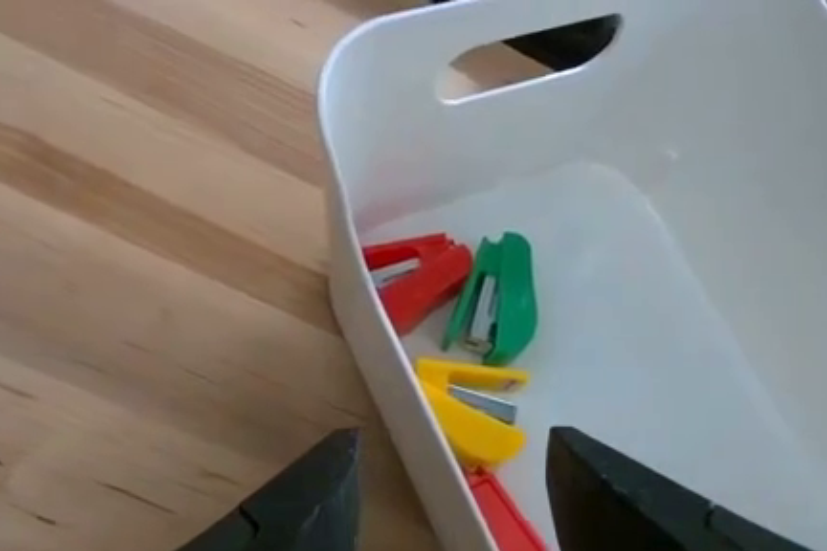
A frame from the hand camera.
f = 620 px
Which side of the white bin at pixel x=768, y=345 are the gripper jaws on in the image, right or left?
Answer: left
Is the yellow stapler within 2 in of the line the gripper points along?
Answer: Yes.
